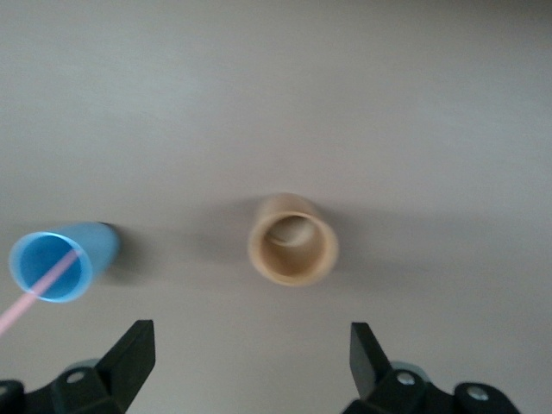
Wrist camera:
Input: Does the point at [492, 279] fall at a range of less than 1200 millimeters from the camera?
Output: Yep.
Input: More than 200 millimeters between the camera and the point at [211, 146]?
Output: Yep.
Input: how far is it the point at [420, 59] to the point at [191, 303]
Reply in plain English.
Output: Just about 453 millimeters.
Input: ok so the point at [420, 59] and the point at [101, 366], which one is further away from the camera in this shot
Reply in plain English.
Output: I think the point at [420, 59].
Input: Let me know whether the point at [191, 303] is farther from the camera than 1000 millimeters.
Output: Nope.
